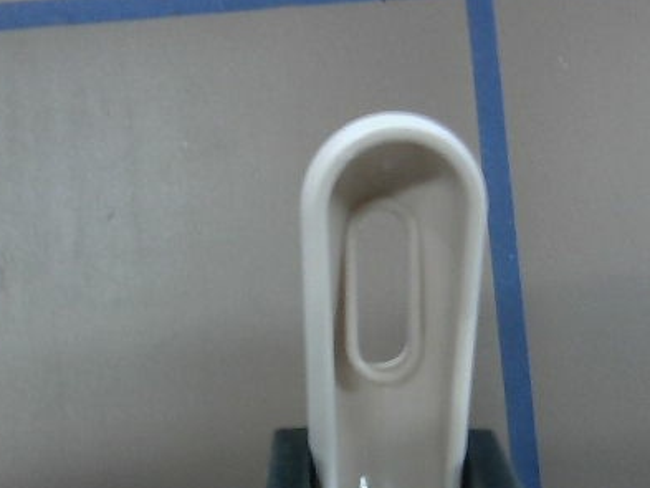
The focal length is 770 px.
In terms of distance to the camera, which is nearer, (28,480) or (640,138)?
(28,480)

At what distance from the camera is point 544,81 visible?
275 millimetres

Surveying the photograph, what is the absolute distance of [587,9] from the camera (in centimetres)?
27.9

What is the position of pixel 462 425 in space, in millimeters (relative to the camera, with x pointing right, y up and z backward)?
(27, -35, -146)

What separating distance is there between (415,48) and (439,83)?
1.5 cm

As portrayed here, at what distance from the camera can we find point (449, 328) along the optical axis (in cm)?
15.2

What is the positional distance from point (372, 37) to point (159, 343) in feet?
0.428

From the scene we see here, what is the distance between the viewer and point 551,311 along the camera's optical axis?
0.865ft

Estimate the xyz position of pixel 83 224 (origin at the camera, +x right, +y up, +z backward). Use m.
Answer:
(-0.083, 0.007, -0.265)

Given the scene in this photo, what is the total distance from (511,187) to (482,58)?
0.047 m

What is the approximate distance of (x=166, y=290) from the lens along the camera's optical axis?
0.262m

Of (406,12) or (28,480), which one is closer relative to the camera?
(28,480)

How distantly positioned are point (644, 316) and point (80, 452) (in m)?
0.199

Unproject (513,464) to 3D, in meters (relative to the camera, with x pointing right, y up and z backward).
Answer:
(0.064, -0.075, -0.256)

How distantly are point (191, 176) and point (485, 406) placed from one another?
5.08 inches

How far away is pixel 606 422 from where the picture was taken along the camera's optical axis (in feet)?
0.847

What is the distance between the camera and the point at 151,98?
272mm

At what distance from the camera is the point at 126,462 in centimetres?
25.4

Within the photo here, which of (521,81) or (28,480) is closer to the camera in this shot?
(28,480)

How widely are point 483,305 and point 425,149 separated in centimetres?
13.0

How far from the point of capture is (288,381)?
10.17 inches
